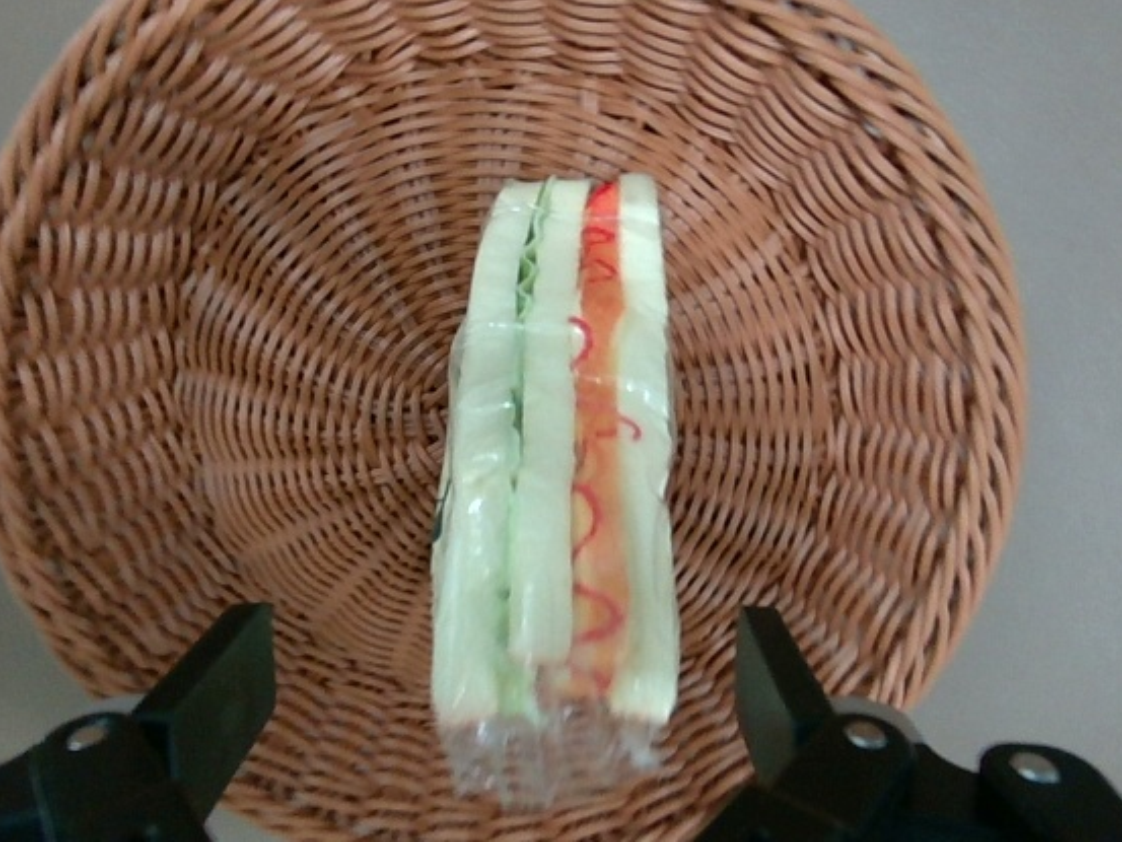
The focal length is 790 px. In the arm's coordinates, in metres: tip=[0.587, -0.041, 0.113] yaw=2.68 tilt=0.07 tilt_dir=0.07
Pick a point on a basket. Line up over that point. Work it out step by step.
Basket: at (246, 181)
Where the gripper would land: (511, 617)
Offset right in the picture ≈ -0.094 m
Offset up in the picture ≈ 0.093 m
Picture right, in the arm's axes = (cos(yaw), sin(yaw)) = (cos(2.68), sin(2.68)) = (-0.895, 0.445)
Picture up, in the arm's axes = (-sin(yaw), cos(yaw)) = (-0.445, -0.895)
Move = offset right × picture right + offset up × picture up = -0.094 × (-0.895, 0.445) + 0.093 × (-0.445, -0.895) = (0.043, -0.125) m
Target = tip + move = (0.587, -0.041) + (0.043, -0.125) = (0.630, -0.166) m
Distance to move = √(0.043² + (-0.125)²) = 0.132 m
Already lined up (within 0.02 m)? 0.132 ≥ 0.02, so no
